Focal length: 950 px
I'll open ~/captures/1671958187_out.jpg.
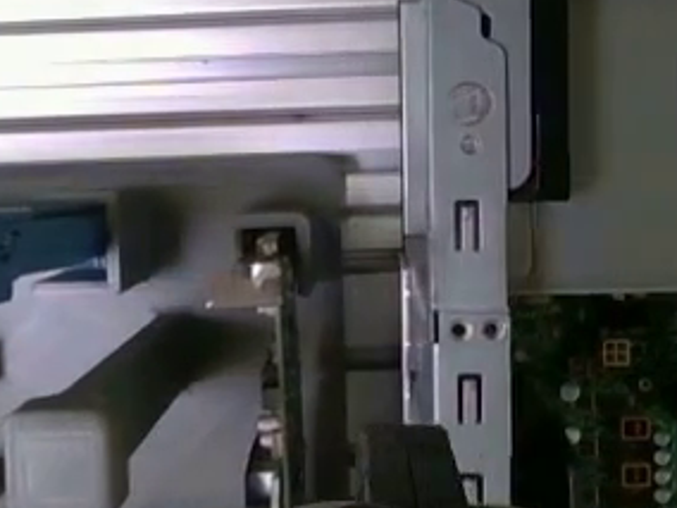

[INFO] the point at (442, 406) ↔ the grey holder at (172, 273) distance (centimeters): 19
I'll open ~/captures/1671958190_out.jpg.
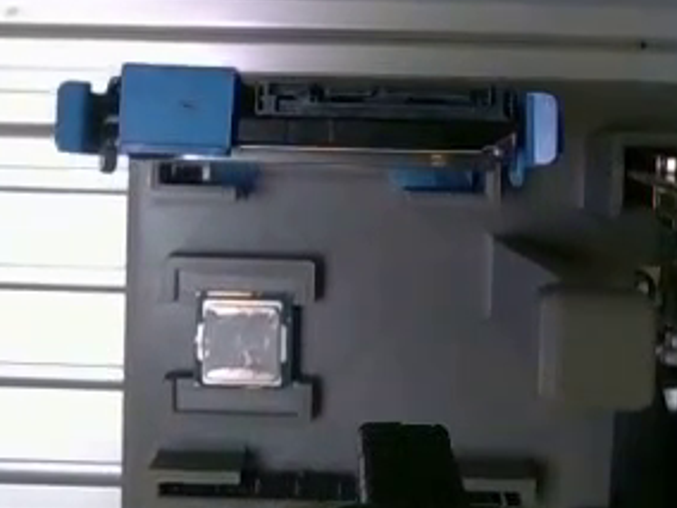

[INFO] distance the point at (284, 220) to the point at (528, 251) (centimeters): 10
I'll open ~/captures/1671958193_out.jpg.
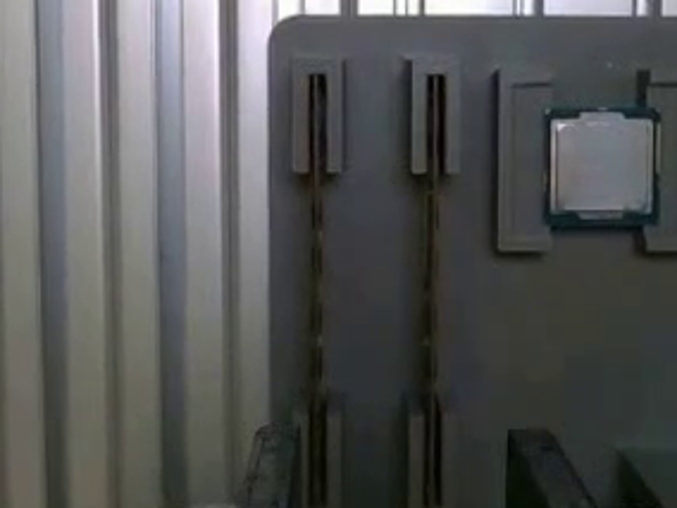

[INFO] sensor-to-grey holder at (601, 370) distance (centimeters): 31
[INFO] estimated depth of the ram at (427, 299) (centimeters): 31
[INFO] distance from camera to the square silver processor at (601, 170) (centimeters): 29
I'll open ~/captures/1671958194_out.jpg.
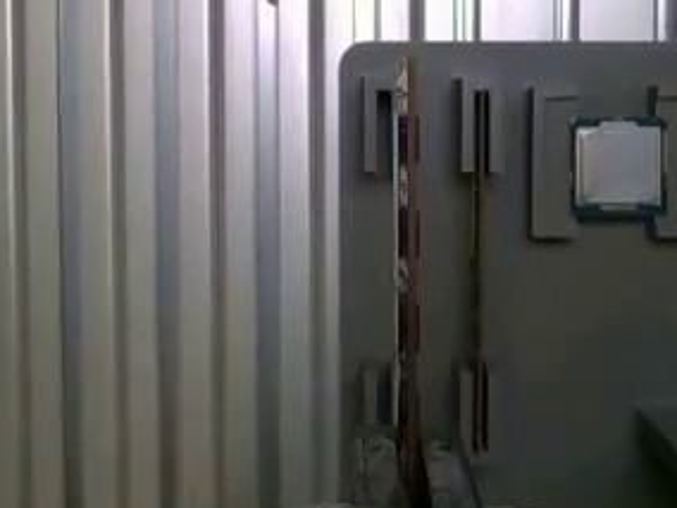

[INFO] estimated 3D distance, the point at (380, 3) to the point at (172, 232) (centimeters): 12
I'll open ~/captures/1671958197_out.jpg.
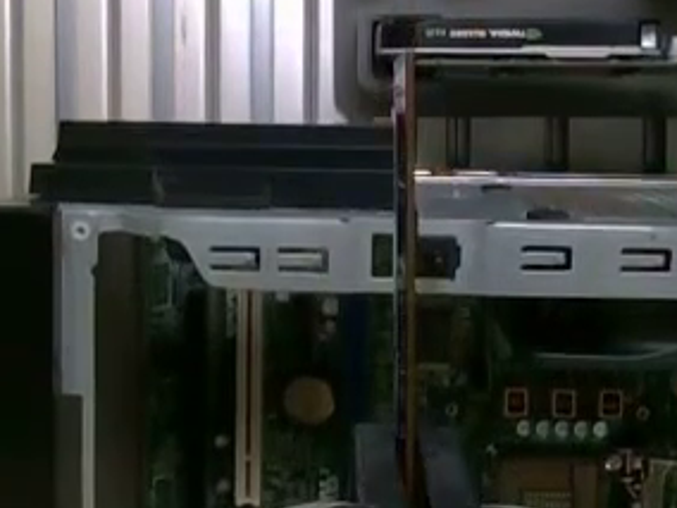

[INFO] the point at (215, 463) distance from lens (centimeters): 37
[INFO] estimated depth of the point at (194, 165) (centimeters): 23
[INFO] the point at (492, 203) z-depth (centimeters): 25
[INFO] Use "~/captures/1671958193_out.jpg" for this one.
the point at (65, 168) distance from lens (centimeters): 31
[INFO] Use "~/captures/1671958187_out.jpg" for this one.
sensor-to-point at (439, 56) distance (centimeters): 20
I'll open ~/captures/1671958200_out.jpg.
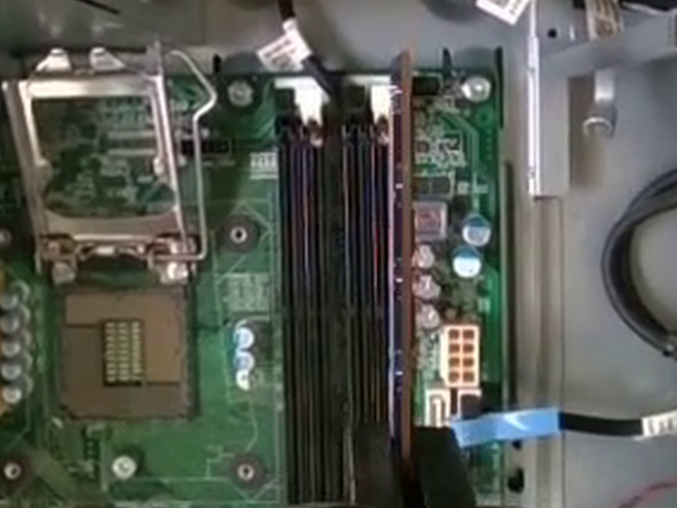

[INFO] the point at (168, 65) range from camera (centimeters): 27
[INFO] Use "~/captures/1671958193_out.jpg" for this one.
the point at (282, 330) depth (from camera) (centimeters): 31
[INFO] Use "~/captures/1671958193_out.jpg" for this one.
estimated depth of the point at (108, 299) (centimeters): 32
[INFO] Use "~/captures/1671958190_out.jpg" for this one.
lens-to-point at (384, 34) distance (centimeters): 37
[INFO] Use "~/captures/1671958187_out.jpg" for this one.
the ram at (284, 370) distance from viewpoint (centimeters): 30
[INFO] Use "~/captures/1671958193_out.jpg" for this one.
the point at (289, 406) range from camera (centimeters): 32
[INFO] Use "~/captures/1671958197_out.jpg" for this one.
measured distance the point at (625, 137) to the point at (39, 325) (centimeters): 25
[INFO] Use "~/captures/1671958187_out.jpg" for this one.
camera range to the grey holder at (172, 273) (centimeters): 38
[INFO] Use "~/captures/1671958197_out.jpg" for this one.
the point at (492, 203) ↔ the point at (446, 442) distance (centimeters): 11
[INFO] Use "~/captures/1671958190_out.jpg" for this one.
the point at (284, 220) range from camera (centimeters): 37
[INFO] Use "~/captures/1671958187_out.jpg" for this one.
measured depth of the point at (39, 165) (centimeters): 38
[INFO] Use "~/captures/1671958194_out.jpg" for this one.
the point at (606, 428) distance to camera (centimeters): 38
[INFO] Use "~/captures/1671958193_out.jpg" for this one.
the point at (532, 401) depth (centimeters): 32
